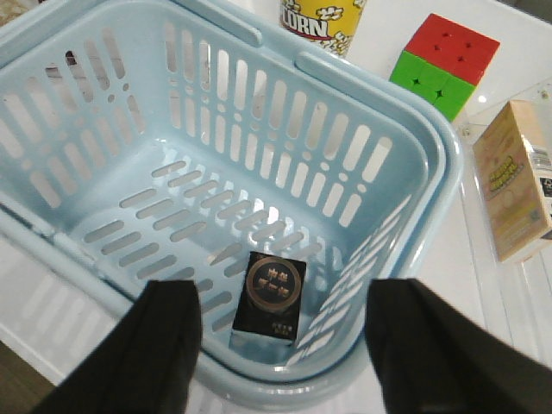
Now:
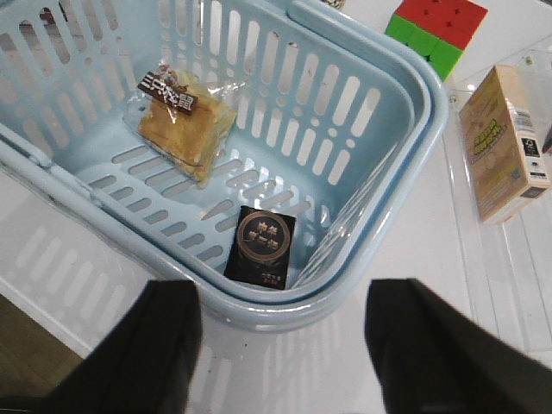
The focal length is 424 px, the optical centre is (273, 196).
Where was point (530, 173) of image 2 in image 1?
[549, 215]
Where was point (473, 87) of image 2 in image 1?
[487, 121]
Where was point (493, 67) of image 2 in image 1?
[508, 102]
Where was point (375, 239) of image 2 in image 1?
hidden
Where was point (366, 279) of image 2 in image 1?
hidden
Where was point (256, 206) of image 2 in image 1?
[266, 250]
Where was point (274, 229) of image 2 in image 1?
[285, 276]
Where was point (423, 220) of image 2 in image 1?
[439, 261]
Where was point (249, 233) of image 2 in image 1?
[259, 280]
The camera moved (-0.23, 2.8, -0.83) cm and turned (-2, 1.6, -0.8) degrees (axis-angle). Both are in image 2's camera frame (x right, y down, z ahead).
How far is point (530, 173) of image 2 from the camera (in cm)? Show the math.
In image 1: (549, 215)
Lens distortion: small
Without the rotation = (549, 215) rotated by (2, -1.6, 0.8) degrees = (532, 204)
Parallax in y = 204 − 173 = 31 px
Pixels from centre = 204 − 196 = 8 px
Depth = (focal length × move down − pixels from centre × move ahead) ÷ parallax = (424 × 2.8 − 8 × (-0.83)) ÷ 31 = (1187.2 − (-6.64)) ÷ 31 = 1193.84 ÷ 31 = 38.5 cm
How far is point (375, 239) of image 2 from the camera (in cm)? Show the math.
In image 1: hidden, so can't triangulate
Estimated depth ≈ 23.1 cm
